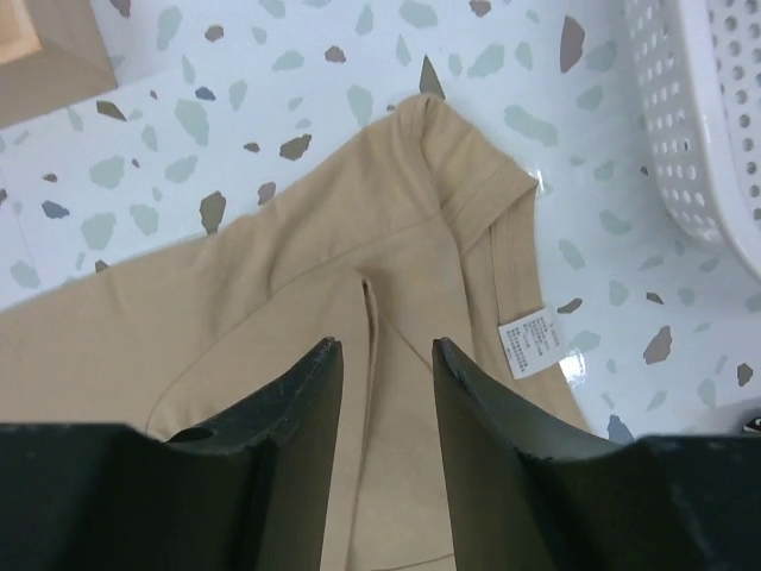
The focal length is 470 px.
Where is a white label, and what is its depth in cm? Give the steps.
Pixel: (529, 343)
Opposite edges: (505, 354), (562, 331)
Size in pixels = √((562 - 505)² + (354 - 331)²) = 61 px
Real size ≈ 3.3 cm
Depth = focal length × real size / size in pixels = 470 × 3.3 / 61 = 25.4 cm
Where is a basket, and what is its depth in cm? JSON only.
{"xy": [702, 119], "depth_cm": 15.9}
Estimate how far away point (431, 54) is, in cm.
24.2
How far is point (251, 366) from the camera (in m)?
0.265
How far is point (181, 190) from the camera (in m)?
0.257
